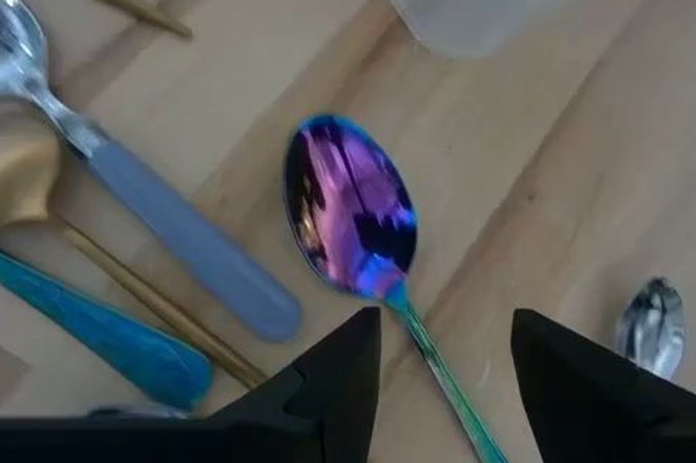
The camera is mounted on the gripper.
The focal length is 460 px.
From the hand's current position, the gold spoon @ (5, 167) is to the left.
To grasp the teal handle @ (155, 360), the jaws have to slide left.
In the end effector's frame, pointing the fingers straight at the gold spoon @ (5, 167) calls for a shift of 5.2 in left and 1.3 in up.
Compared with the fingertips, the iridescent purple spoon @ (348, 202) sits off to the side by 1.2 in left.
